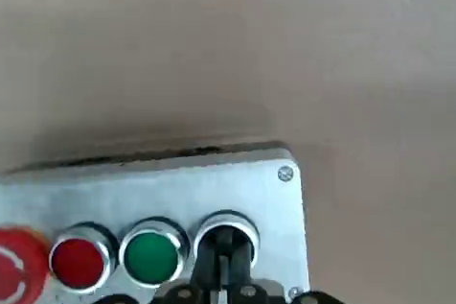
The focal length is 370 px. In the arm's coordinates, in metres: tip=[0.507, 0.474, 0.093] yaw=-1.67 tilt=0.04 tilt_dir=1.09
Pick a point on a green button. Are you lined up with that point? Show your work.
Green button: at (152, 257)
Going straight down, the gripper lands at: (240, 201)
Gap right in the picture ≈ -0.033 m
Gap up in the picture ≈ -0.001 m
Picture right, in the arm's axes = (cos(yaw), sin(yaw)) = (cos(-1.67), sin(-1.67)) = (-0.099, -0.995)
Picture up, in the arm's axes = (-sin(yaw), cos(yaw)) = (0.995, -0.099)
Move = gap right × picture right + gap up × picture up = -0.033 × (-0.099, -0.995) + (-0.001) × (0.995, -0.099) = (0.002, 0.033) m
Target = tip + move = (0.507, 0.474) + (0.002, 0.033) = (0.509, 0.507) m
Distance to move = √(0.002² + 0.033²) = 0.033 m
Lined up (within 0.02 m)? 0.033 ≥ 0.02, so no
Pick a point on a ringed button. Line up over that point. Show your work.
Ringed button: at (249, 225)
Going straight down, the gripper lands at: (240, 201)
Gap right in the picture ≈ 0.009 m
Gap up in the picture ≈ 0.012 m (measured parallel to the ground, though from here the point appears below the landing spot)
Picture right, in the arm's axes = (cos(yaw), sin(yaw)) = (cos(-1.67), sin(-1.67)) = (-0.099, -0.995)
Picture up, in the arm's axes = (-sin(yaw), cos(yaw)) = (0.995, -0.099)
Move = gap right × picture right + gap up × picture up = 0.009 × (-0.099, -0.995) + 0.012 × (0.995, -0.099) = (0.011, -0.010) m
Target = tip + move = (0.507, 0.474) + (0.011, -0.010) = (0.518, 0.464) m
Distance to move = √(0.011² + (-0.010)²) = 0.015 m
Lined up already (within 0.02 m)? 0.015 < 0.02, so yes
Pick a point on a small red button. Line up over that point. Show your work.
Small red button: at (82, 263)
Going straight down, the gripper lands at: (240, 201)
Gap right in the picture ≈ -0.065 m
Gap up in the picture ≈ -0.004 m
Picture right, in the arm's axes = (cos(yaw), sin(yaw)) = (cos(-1.67), sin(-1.67)) = (-0.099, -0.995)
Picture up, in the arm's axes = (-sin(yaw), cos(yaw)) = (0.995, -0.099)
Move = gap right × picture right + gap up × picture up = -0.065 × (-0.099, -0.995) + (-0.004) × (0.995, -0.099) = (0.002, 0.065) m
Target = tip + move = (0.507, 0.474) + (0.002, 0.065) = (0.509, 0.539) m
Distance to move = √(0.002² + 0.065²) = 0.065 m
Lined up already (within 0.02 m)? 0.065 ≥ 0.02, so no
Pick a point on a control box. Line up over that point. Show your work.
Control box: at (171, 193)
Going straight down, the gripper lands at: (240, 201)
Gap right in the picture ≈ -0.027 m
Gap up in the picture ≈ 0.024 m
Picture right, in the arm's axes = (cos(yaw), sin(yaw)) = (cos(-1.67), sin(-1.67)) = (-0.099, -0.995)
Picture up, in the arm's axes = (-sin(yaw), cos(yaw)) = (0.995, -0.099)
Move = gap right × picture right + gap up × picture up = -0.027 × (-0.099, -0.995) + 0.024 × (0.995, -0.099) = (0.027, 0.024) m
Target = tip + move = (0.507, 0.474) + (0.027, 0.024) = (0.534, 0.498) m
Distance to move = √(0.027² + 0.024²) = 0.036 m
Lined up already (within 0.02 m)? 0.036 ≥ 0.02, so no
